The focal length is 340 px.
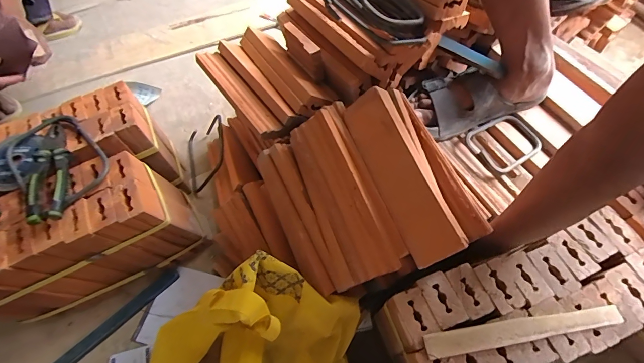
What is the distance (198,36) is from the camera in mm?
1010

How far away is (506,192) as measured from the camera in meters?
0.534

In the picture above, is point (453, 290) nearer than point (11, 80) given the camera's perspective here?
Yes

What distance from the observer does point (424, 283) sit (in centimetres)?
43.4

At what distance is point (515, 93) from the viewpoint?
1.745ft

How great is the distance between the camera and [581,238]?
0.459 metres

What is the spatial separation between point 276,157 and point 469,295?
1.063 feet

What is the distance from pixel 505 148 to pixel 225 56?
0.516m

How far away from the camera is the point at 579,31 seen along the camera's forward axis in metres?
0.749

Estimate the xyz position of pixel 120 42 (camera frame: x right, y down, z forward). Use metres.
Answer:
(-0.610, -0.420, 1.022)

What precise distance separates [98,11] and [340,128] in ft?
3.515

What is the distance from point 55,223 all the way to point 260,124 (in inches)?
12.86

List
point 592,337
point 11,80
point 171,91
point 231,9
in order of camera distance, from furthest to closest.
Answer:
point 231,9 → point 171,91 → point 11,80 → point 592,337

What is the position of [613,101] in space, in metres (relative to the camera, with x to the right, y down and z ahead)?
(0.231, -0.063, 0.267)

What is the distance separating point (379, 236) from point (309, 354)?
227 mm

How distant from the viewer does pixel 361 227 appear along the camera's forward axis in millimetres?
445

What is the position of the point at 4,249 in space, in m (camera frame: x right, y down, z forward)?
(-0.443, 0.095, 0.471)

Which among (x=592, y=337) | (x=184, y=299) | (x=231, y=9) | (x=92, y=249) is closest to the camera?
(x=592, y=337)

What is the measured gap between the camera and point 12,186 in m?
0.517

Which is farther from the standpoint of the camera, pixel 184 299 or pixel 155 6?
pixel 155 6

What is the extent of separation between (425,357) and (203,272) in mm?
451

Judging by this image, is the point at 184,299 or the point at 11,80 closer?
the point at 184,299

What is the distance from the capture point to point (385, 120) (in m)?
0.445
